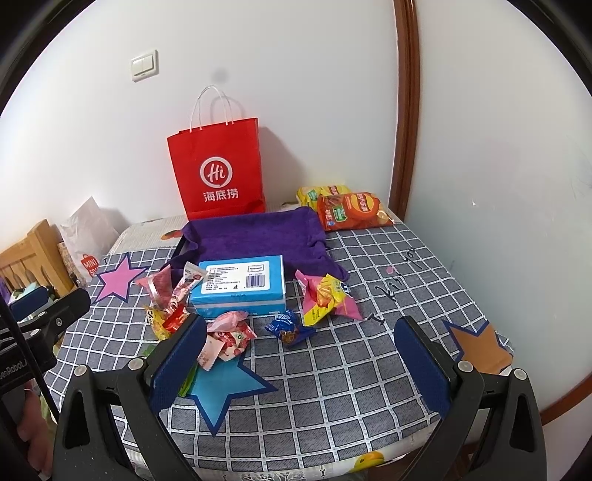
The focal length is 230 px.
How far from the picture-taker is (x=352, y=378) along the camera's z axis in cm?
27.3

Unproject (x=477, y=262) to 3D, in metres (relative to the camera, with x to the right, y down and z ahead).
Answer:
(0.469, 0.029, 0.469)

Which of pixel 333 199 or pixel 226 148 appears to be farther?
pixel 333 199

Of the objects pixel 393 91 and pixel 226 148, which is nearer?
pixel 226 148

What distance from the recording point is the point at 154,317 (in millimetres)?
301

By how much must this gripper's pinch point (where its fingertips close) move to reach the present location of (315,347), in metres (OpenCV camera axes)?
(0.021, 0.106, 0.188)

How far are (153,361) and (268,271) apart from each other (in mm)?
308

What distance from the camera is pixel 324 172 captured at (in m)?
0.705

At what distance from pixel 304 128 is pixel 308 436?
0.714 m

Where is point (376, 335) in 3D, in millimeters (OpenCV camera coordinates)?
(119, 131, 329)

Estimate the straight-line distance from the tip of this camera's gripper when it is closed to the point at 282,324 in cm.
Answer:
22.7

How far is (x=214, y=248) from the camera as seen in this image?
0.519 meters

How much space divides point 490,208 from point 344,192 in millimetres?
423

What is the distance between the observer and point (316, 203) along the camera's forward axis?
0.616 m

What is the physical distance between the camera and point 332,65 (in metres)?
0.494

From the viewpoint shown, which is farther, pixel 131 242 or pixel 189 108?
pixel 131 242

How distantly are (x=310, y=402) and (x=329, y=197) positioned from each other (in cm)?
47.4

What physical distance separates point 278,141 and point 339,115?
20.7 cm

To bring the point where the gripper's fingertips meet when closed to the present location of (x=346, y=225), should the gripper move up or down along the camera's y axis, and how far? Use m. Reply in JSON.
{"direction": "up", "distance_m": 0.102}

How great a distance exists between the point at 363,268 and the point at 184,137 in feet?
1.683

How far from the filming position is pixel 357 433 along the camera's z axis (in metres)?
0.209

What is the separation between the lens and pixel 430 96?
48.2 cm

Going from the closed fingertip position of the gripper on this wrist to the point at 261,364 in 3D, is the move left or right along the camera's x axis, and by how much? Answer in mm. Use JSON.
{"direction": "left", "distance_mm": 56}

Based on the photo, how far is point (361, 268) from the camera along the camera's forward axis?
45.1 cm

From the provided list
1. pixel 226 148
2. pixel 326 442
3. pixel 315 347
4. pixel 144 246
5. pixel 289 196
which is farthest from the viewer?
pixel 289 196

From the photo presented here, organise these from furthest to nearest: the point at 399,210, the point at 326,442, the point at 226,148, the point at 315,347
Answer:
the point at 399,210
the point at 226,148
the point at 315,347
the point at 326,442

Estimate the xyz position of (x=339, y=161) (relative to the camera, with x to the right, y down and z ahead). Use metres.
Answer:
(0.127, -0.292, 0.690)
